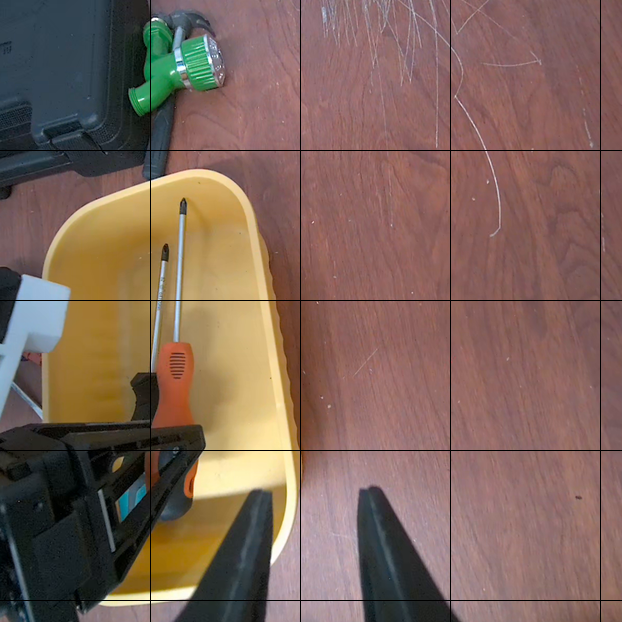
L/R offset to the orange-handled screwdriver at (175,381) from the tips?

10 centimetres left.

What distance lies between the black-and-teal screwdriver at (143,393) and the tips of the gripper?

The black-and-teal screwdriver at (143,393) is 21 centimetres away.

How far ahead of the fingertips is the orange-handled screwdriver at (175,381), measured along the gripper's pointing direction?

It's 14 centimetres.

